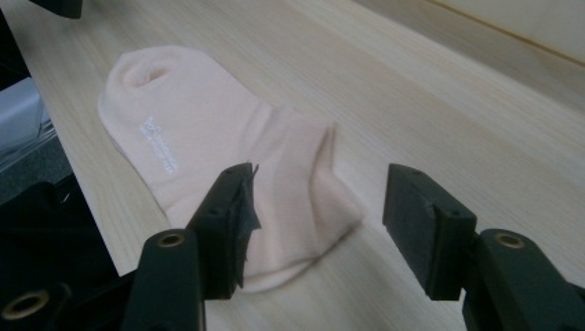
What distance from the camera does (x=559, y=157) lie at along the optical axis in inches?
5.63

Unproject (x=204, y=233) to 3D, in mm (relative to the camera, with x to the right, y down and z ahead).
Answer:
(-20, 16, 70)

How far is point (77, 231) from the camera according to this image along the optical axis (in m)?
0.242

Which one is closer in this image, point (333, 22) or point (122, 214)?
point (122, 214)

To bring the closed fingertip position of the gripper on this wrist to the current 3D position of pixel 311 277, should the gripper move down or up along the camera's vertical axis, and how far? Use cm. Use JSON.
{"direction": "down", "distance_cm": 4.4}

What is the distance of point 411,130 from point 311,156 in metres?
0.056

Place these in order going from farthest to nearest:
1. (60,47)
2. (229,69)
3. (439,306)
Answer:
(60,47) → (229,69) → (439,306)

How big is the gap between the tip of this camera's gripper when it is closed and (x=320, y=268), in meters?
0.046

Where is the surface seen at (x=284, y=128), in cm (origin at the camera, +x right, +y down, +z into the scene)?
(-0.4, -2.1, 17.5)

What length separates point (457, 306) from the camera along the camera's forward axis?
0.376ft

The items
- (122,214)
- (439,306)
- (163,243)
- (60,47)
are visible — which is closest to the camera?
(163,243)

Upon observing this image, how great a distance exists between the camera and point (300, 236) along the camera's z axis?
0.144 meters

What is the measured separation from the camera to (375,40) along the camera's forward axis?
0.198 m

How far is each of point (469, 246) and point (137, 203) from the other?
160 mm

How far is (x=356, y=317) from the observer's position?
124 mm

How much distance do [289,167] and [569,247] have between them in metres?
0.128

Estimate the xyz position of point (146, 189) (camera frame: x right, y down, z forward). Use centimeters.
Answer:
(-8.2, 1.4, 17.0)

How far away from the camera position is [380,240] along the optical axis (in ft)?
0.451

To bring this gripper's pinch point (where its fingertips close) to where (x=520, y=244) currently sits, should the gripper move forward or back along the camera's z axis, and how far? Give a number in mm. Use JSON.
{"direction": "back", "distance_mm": 48}

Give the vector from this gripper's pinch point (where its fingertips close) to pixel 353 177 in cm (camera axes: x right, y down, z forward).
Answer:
(2.3, 0.0, 4.2)

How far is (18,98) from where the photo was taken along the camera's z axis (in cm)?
87.0

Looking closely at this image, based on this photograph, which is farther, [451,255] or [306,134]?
[306,134]

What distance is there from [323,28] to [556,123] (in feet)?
0.487

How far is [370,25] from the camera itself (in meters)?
0.206

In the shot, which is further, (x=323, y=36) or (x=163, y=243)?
(x=323, y=36)

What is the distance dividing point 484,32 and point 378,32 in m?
0.064
